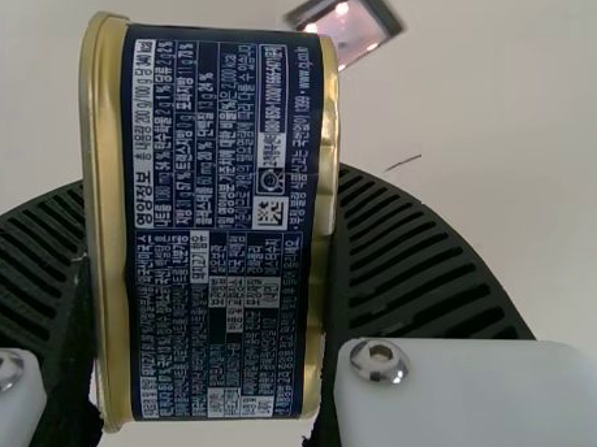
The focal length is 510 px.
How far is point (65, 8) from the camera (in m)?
0.341
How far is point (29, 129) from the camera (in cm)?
32.7
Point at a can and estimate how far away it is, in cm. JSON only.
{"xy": [210, 125], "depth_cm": 9.5}
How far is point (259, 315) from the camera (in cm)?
10.4
